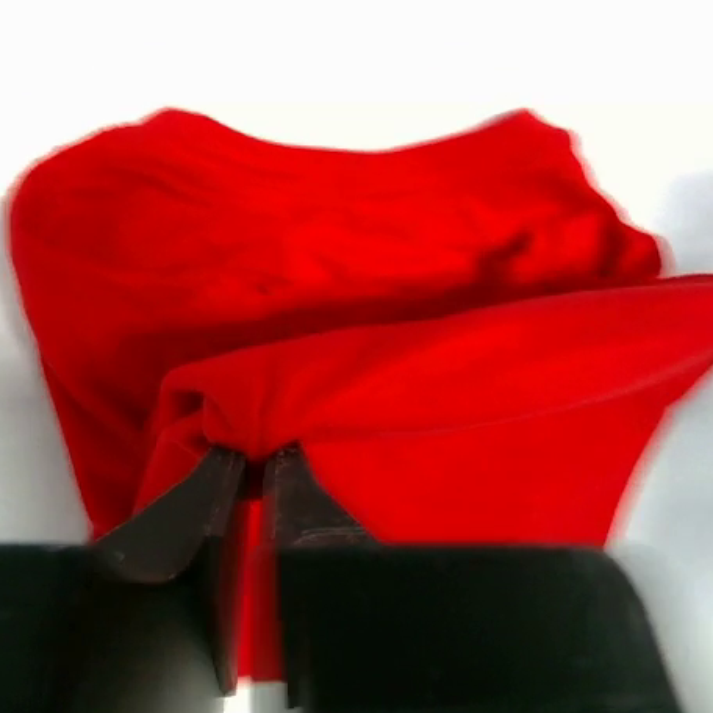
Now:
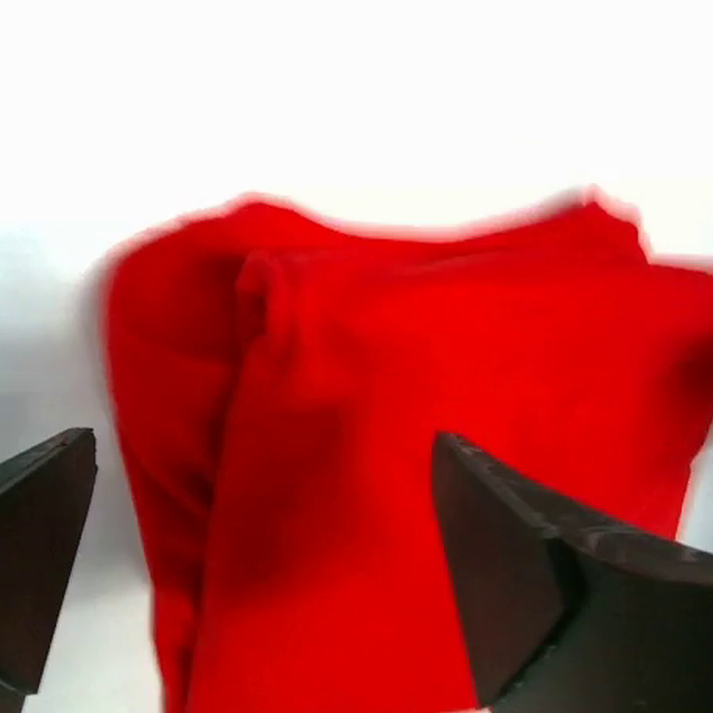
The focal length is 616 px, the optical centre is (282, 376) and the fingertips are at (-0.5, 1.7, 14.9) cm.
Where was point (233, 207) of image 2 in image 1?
[148, 117]
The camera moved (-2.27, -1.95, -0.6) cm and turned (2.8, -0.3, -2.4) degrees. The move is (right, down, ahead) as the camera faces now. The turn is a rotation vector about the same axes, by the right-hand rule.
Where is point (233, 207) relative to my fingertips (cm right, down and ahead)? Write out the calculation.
Match in image 1: (148, 117)
Lens distortion: small
Without the rotation = (148, 117) rotated by (-2.8, 0.3, 2.4) degrees = (164, 147)
Shift in x = 164 - 233 = -69 px
Pixels from centre = 164 - 282 = -118 px
Depth = (focal length * move right - pixels from centre * move ahead) / shift = (616 * (-2.27) - (-118) * (-0.6)) / (-69) = (-1398.32 - 70.8) / (-69) = -1469.12 / (-69) = 21.3 cm
Right of the camera = (x - centre x) * depth / focal length = (233 - 282) * 21.3 / 616 = -1.7 cm
Down from the camera = (y - centre y) * depth / focal length = (207 - 376) * 21.3 / 616 = -5.8 cm
Offset = (right, down, depth) - fingertips = (-1.7, -5.8, 21.3) - (-0.5, 1.7, 14.9) = (-1.2, -7.5, 6.4) cm
Would closing now pinch that exact spot? no
